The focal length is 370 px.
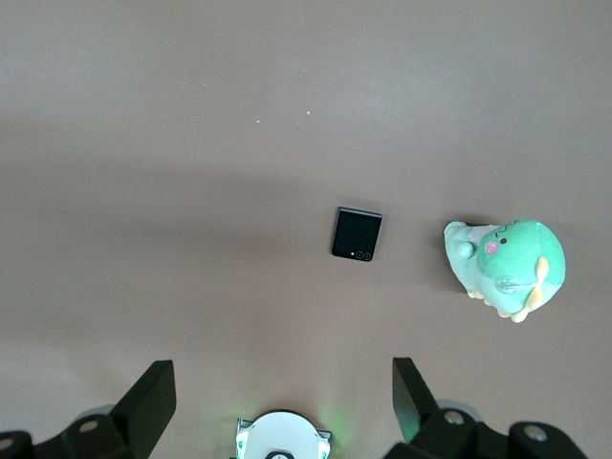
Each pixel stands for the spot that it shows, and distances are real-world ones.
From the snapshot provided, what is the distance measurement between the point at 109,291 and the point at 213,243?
22.2cm

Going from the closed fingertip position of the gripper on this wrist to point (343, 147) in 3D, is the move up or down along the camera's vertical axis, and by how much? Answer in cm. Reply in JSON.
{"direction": "up", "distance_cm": 19.2}

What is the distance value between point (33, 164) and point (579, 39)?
875 millimetres

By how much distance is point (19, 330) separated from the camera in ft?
2.31

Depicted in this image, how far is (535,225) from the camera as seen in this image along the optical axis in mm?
459

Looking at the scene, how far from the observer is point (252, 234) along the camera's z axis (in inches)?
24.94

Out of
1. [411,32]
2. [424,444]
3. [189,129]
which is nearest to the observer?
[424,444]

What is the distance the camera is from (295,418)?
2.362 feet

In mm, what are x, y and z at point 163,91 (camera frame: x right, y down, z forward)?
(-226, -219, 577)

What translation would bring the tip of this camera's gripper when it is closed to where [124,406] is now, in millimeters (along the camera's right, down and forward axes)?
(-47, -4, -48)

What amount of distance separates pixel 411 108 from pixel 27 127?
0.62 m

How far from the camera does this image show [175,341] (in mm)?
696

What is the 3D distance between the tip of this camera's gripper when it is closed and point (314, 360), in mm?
561

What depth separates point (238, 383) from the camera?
2.348ft

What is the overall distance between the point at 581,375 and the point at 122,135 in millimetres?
916

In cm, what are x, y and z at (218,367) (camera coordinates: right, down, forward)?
(-17.2, 26.2, 70.7)

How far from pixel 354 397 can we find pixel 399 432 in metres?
0.12

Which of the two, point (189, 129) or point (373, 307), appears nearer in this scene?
point (189, 129)

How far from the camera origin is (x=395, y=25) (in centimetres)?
53.9

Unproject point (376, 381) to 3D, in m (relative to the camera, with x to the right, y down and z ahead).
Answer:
(0.129, 0.285, 0.701)

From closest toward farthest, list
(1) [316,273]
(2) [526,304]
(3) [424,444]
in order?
1. (3) [424,444]
2. (2) [526,304]
3. (1) [316,273]

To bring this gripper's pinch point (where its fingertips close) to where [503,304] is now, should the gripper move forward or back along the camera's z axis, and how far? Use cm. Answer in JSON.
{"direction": "forward", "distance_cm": 31.6}

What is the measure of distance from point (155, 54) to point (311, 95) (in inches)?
9.72

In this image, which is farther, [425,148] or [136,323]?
[136,323]

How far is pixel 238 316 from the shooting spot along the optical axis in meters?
0.68

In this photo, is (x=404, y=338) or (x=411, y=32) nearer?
(x=411, y=32)

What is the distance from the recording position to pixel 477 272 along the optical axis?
1.644 feet
